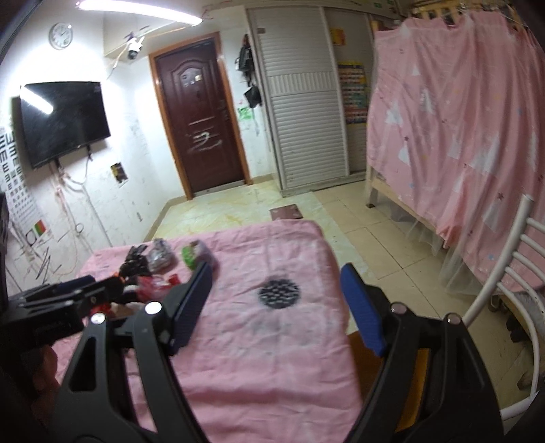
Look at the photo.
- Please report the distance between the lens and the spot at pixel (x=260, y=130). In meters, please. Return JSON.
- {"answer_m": 2.35}
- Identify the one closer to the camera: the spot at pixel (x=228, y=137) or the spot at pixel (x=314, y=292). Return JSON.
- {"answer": "spot at pixel (x=314, y=292)"}
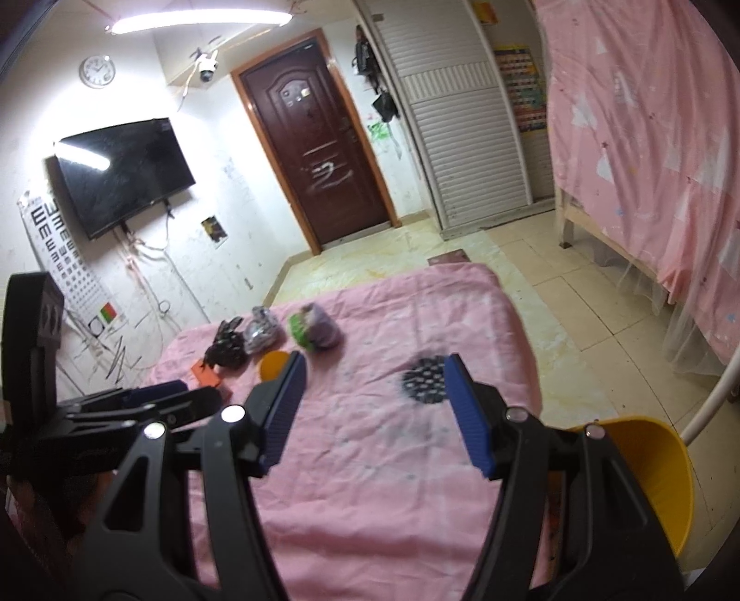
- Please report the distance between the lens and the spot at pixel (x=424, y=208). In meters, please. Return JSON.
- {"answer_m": 2.46}
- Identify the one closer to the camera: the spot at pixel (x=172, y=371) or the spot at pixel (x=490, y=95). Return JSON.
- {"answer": "spot at pixel (x=172, y=371)"}
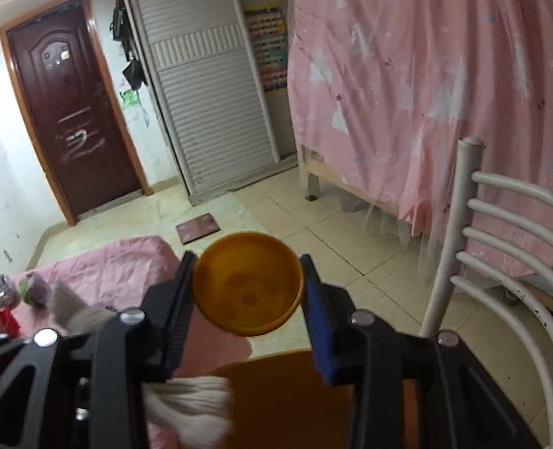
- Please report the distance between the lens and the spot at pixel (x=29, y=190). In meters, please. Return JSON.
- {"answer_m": 2.01}
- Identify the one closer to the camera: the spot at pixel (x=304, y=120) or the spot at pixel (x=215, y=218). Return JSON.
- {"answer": "spot at pixel (x=304, y=120)"}
